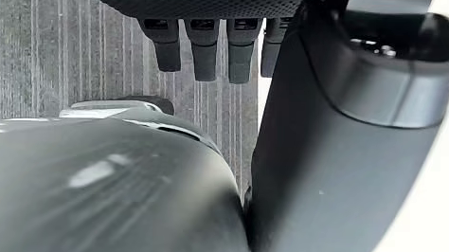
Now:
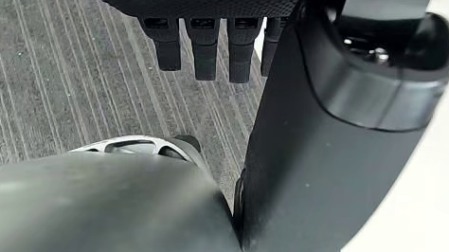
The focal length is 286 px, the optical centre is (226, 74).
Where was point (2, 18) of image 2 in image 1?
out of view
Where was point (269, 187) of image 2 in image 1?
on the gripper
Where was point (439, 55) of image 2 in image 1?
on the gripper
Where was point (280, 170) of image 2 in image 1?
on the gripper
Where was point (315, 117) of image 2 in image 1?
on the gripper
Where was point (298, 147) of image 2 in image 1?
on the gripper
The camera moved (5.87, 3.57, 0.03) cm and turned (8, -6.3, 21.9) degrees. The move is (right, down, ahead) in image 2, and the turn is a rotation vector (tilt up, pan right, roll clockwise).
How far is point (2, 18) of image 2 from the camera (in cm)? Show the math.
Match in image 1: out of view, so can't triangulate
Depth ≈ 56.4 cm
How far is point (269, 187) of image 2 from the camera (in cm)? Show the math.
Match in image 1: it moves with the camera, so can't triangulate
Depth ≈ 8.0 cm
